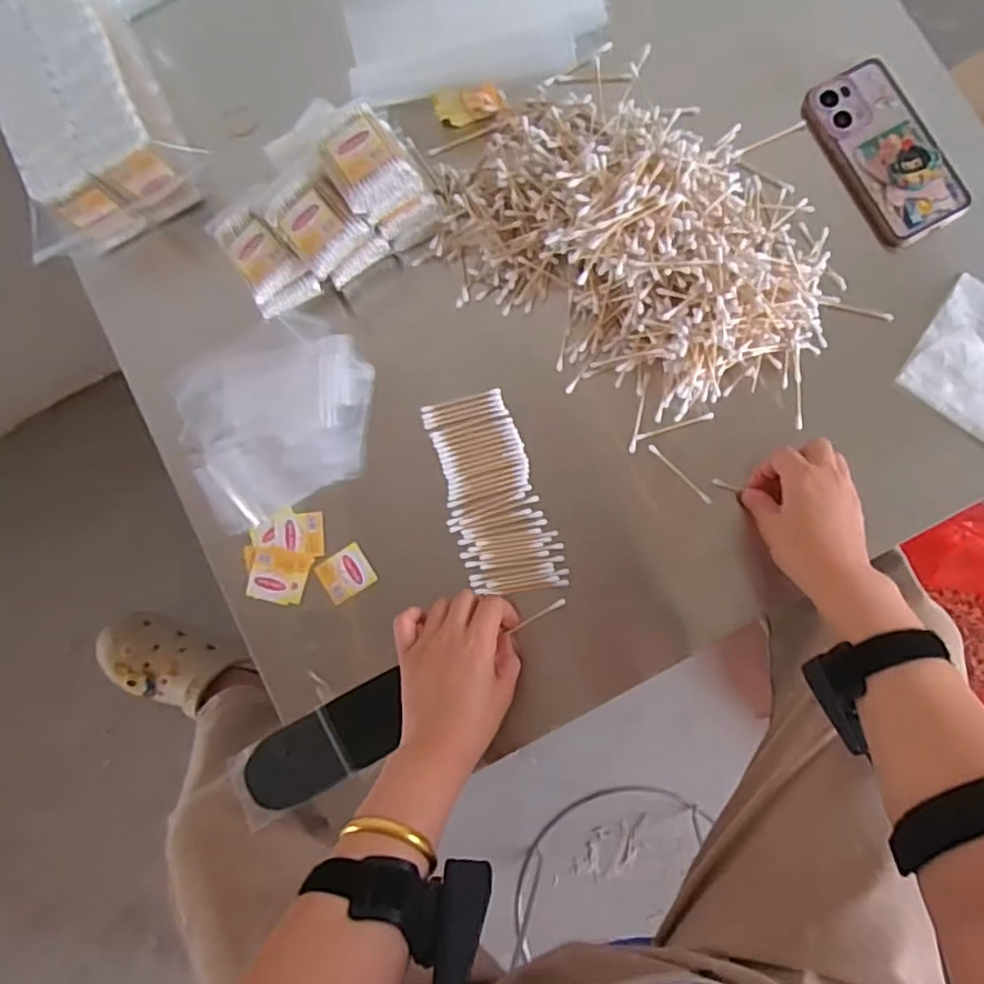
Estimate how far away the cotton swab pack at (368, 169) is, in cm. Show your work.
Edges: (359, 107), (426, 204)
Real span parallel to the image plane ~ 9.6 cm
Span in pixels = sqrt((426 - 359)**2 + (204 - 107)**2) = 118 px
Focal length ~ 650 px
Distance = focal length * real span / span in pixels = 650 * 9.6 / 118 = 52.9 cm
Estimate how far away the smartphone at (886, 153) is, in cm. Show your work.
Edges: (833, 77), (930, 231)
Real span parallel to the image plane ~ 15.8 cm
Span in pixels = sqrt((930 - 833)**2 + (231 - 77)**2) = 182 px
Distance = focal length * real span / span in pixels = 650 * 15.8 / 182 = 56.4 cm
